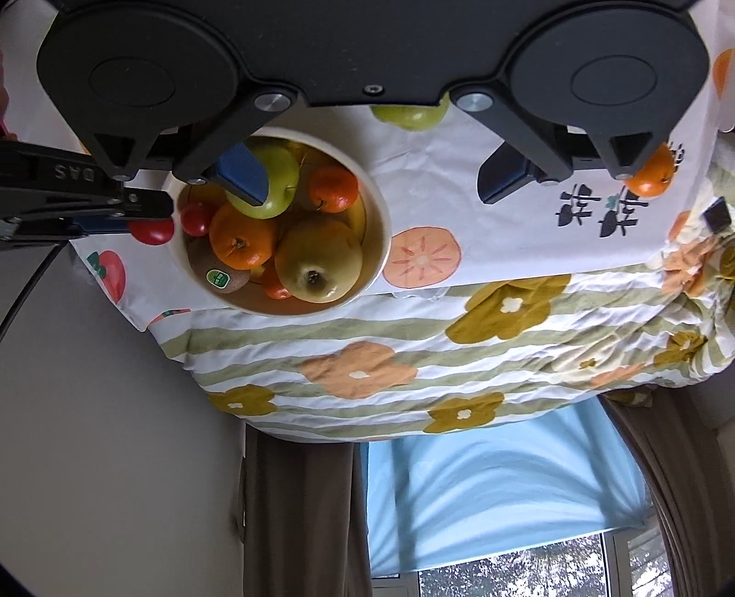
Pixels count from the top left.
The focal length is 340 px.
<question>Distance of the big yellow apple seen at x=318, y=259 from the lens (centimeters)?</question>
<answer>Around 26.2cm.</answer>
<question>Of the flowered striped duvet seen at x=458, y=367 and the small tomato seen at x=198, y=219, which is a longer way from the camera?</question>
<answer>I think the flowered striped duvet.</answer>
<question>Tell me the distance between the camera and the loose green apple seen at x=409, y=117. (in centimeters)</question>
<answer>It's 19.6cm away.</answer>
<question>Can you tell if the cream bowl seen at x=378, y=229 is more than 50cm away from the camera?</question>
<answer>No.</answer>
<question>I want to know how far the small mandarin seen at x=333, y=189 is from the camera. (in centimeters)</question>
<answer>24.3cm from the camera.</answer>
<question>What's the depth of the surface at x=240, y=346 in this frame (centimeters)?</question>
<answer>Maybe 75.5cm.</answer>
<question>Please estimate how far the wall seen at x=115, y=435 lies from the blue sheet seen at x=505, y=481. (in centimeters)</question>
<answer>Best guess: 149.9cm.</answer>
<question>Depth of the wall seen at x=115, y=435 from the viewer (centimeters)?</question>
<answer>Around 64.5cm.</answer>
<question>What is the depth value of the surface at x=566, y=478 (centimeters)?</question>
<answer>Its depth is about 118.5cm.</answer>
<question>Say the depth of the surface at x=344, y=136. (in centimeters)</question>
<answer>Approximately 24.9cm.</answer>
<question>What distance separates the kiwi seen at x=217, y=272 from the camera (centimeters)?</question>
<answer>Roughly 28.5cm.</answer>
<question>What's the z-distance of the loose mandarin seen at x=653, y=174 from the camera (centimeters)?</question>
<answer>It's about 22.0cm away.</answer>
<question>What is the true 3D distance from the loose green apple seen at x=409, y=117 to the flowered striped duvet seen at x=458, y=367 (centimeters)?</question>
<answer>Just about 78.5cm.</answer>
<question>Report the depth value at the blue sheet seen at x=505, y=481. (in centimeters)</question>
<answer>Its depth is about 125.8cm.</answer>
